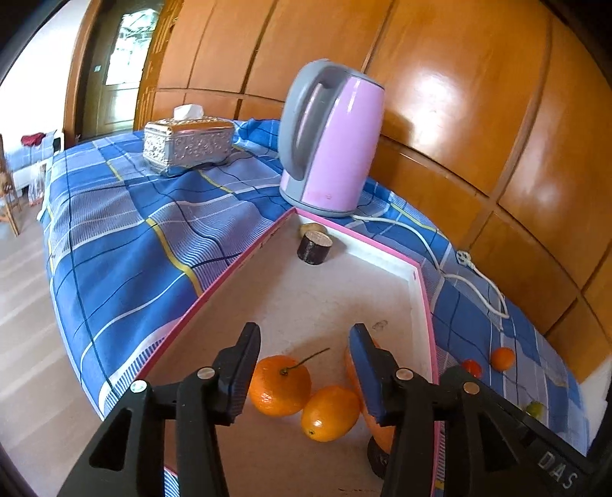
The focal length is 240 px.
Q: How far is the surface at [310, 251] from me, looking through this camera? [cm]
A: 25.8 cm
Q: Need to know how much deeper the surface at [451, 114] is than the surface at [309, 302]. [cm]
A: 12.8 cm
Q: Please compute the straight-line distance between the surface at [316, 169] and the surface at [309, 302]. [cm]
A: 20.9 cm
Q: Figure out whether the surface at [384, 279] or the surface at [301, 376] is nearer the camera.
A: the surface at [301, 376]
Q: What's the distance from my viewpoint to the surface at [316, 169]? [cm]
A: 32.8 cm
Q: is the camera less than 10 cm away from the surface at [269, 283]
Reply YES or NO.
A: NO
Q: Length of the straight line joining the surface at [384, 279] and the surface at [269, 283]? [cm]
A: 15.0 cm
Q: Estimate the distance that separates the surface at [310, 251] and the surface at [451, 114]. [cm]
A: 44.5 cm
